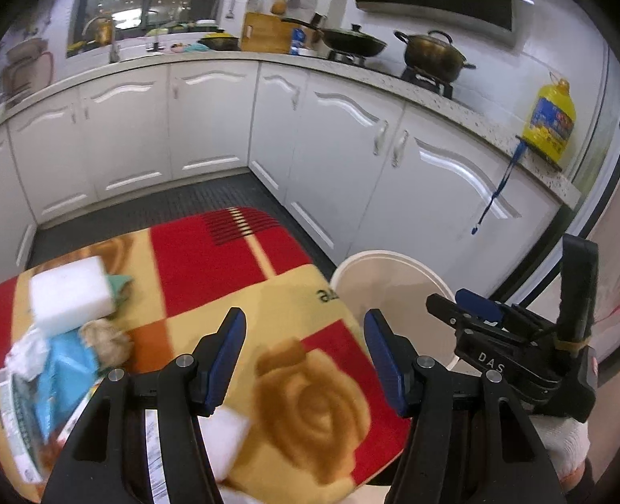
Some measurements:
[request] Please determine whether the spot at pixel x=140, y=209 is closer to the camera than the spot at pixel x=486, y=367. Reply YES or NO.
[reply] NO
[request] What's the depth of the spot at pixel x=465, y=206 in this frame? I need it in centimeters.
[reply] Approximately 47.9 cm
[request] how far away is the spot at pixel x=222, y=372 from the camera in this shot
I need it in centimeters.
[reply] Approximately 8.0 cm
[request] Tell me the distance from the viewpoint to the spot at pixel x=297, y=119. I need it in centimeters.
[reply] Approximately 89.0 cm
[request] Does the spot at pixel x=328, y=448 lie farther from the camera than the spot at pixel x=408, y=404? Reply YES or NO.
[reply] YES
